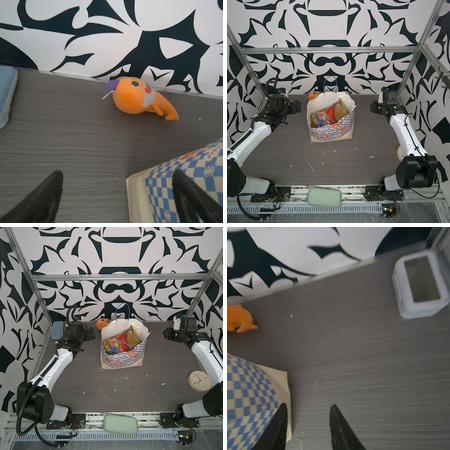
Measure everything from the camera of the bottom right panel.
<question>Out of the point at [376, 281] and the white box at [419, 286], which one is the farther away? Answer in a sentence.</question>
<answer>When the point at [376, 281] and the white box at [419, 286] are compared by camera distance, the farther is the point at [376, 281].</answer>
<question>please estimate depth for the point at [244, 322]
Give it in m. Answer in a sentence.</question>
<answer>The camera is separated from the point at [244, 322] by 0.339 m.</answer>
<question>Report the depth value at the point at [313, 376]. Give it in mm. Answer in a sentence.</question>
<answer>The camera sees the point at [313, 376] at a depth of 319 mm.</answer>
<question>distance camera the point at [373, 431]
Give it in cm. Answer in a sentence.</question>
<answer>The range from the camera to the point at [373, 431] is 27.9 cm.</answer>
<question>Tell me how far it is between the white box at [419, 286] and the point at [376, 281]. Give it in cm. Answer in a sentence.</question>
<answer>The segment joining the white box at [419, 286] and the point at [376, 281] has a length of 10.3 cm.</answer>
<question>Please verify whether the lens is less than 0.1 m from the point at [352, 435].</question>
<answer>Yes.</answer>
